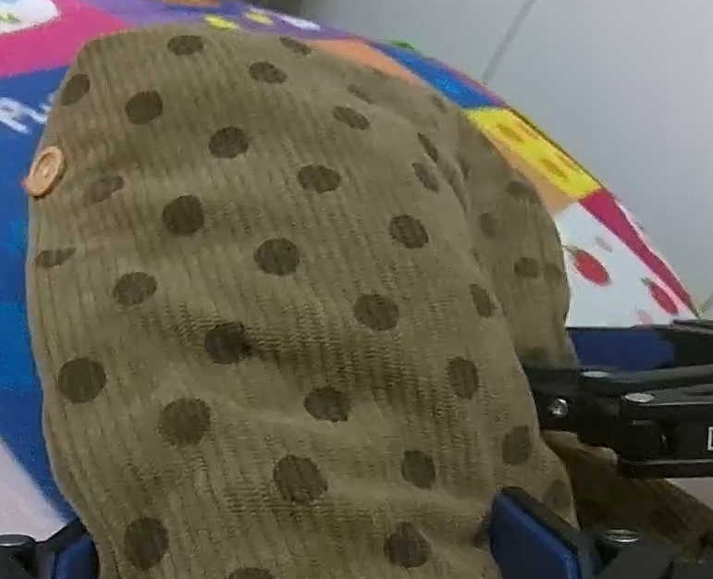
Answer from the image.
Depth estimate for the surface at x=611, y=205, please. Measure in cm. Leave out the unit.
47.1

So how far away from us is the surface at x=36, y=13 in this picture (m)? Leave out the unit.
0.327

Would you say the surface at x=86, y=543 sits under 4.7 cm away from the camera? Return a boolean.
False

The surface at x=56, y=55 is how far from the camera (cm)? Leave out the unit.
30.1

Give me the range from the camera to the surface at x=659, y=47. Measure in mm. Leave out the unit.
617

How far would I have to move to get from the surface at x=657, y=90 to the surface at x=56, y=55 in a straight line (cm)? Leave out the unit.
55.6

